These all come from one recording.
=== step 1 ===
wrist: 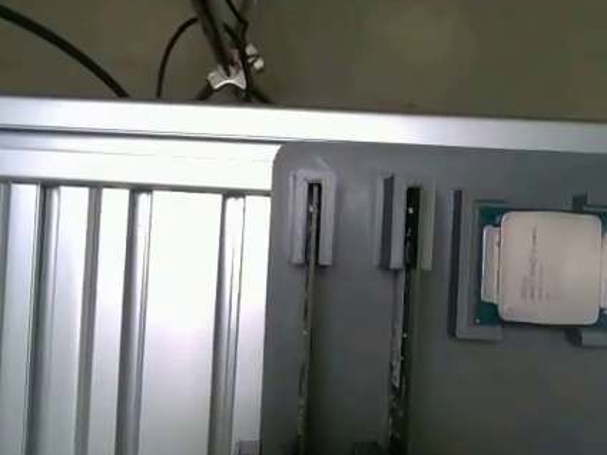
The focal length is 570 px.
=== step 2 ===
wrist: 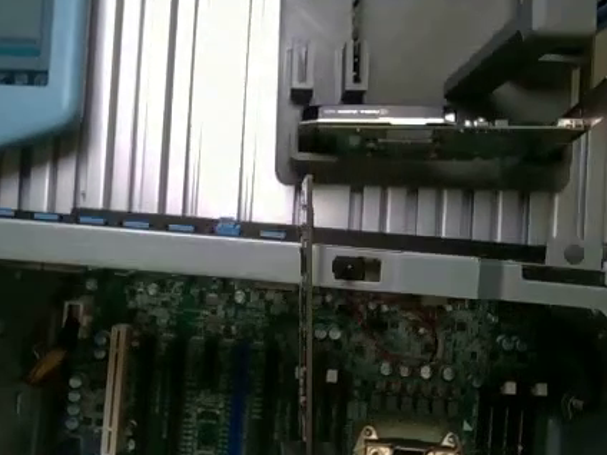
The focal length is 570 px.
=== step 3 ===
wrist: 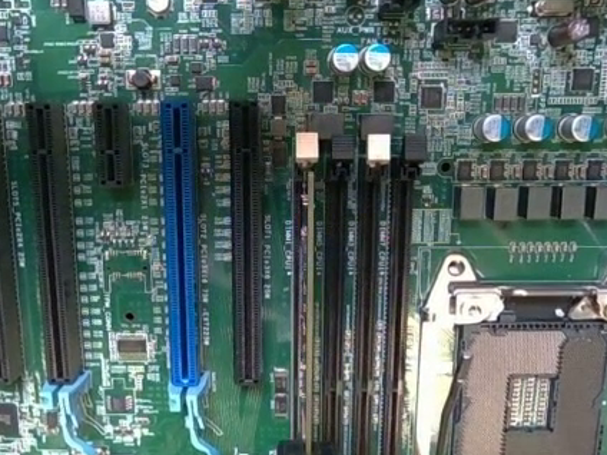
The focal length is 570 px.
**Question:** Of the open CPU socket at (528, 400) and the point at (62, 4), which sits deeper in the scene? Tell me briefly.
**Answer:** That would be the open CPU socket at (528, 400).

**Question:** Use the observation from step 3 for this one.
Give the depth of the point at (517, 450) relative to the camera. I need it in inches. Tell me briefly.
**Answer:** 8 in or so.

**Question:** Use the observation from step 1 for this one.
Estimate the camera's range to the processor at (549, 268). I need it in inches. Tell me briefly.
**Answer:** Estimated at 9 in.

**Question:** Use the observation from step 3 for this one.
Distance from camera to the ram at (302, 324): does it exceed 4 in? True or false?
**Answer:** True.

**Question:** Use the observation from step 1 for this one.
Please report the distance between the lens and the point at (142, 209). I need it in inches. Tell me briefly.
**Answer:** Approximately 9 in.

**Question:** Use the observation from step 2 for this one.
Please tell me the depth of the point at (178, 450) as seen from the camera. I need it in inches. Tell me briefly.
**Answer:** Around 15 in.

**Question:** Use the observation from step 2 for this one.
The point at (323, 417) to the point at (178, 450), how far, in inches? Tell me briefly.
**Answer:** About 4 in apart.

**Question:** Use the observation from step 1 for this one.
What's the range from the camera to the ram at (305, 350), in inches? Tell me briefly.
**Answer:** Depth: 8 in.

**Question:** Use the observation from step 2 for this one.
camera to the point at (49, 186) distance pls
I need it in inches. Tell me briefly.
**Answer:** I'd say 15 in.

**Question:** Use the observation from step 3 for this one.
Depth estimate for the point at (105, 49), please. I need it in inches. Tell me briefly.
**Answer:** About 7 in.

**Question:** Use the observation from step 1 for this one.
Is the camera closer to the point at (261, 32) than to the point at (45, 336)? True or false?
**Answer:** False.

